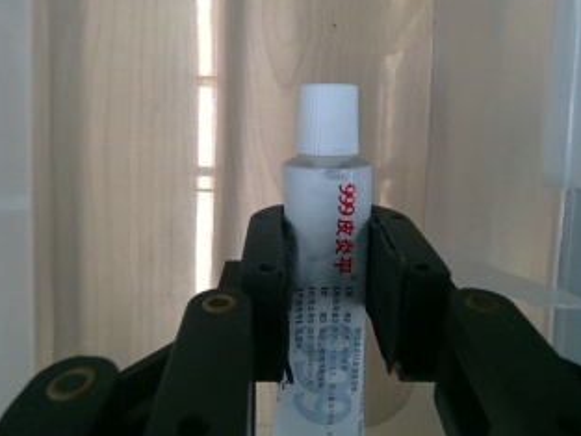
- distance from camera to the cap located at <329, 114>?
- around 9cm
- camera to point <54, 52> distance pls
- around 18cm
- If I drew a straight line from the cap located at <329, 114> to point <153, 210>, how long would it be?
- around 13cm
- What depth would a depth sensor at the camera report for point <95, 416>?
- around 5cm
- Tell me how far into the scene point <455, 115> sits, measured from the camera.
- around 19cm
